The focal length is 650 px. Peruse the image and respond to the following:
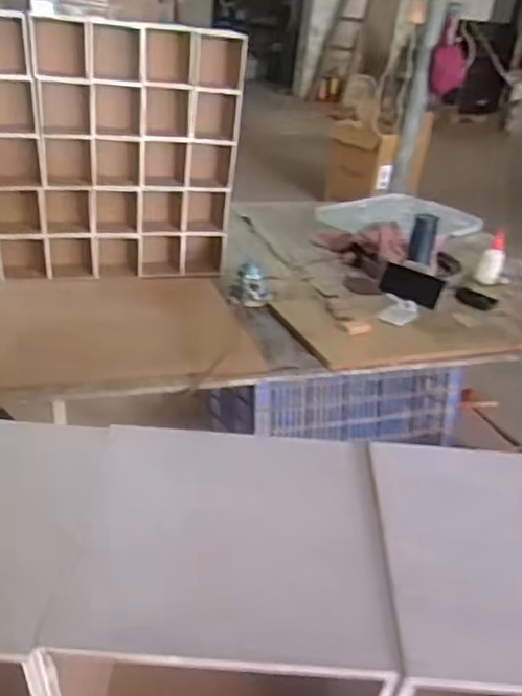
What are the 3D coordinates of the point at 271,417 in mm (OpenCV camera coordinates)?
(28, 189, 1744)

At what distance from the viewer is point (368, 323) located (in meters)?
1.560

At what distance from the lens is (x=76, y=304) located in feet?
4.941

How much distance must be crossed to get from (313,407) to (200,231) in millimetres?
567

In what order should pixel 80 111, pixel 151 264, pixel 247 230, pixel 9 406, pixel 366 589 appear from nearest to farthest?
pixel 366 589 < pixel 9 406 < pixel 80 111 < pixel 151 264 < pixel 247 230

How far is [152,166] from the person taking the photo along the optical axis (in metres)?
1.664

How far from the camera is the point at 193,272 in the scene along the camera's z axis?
1.809 m

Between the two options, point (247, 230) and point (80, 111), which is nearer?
point (80, 111)

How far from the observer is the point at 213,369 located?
1.301 metres

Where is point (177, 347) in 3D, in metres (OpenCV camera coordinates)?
(-0.172, 0.001, 1.340)

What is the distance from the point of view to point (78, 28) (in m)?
1.471

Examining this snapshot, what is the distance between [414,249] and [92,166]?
823mm

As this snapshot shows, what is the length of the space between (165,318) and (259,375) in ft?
0.826

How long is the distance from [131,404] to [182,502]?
2.038 meters

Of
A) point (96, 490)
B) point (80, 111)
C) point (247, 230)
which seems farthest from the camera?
point (247, 230)

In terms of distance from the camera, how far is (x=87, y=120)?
5.101 ft

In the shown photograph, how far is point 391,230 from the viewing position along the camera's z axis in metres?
1.993

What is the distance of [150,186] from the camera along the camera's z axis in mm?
1684

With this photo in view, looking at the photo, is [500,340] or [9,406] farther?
[500,340]

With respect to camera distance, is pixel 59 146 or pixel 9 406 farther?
pixel 59 146

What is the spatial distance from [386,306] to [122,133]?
757mm

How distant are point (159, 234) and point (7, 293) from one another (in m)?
0.427

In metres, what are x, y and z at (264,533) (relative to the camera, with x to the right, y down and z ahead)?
(0.001, 0.069, 0.235)
